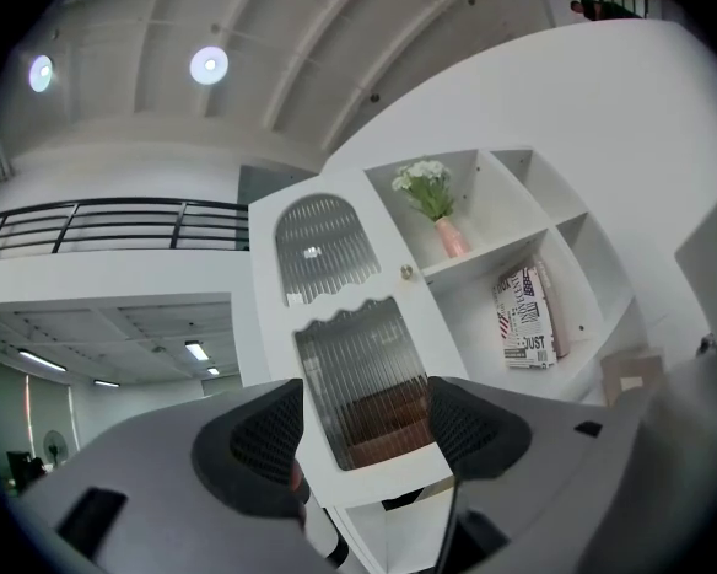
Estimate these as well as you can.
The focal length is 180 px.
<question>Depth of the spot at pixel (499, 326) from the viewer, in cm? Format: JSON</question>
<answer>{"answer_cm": 48.4}</answer>
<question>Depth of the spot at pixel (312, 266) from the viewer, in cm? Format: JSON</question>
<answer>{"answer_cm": 33.5}</answer>
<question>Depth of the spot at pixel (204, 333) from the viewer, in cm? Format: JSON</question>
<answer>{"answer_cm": 223.3}</answer>
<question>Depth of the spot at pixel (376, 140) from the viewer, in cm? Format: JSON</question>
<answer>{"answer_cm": 134.9}</answer>
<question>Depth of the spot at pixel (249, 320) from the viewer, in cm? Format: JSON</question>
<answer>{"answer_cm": 148.3}</answer>
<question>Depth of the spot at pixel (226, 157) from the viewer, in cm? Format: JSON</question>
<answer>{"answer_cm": 234.8}</answer>
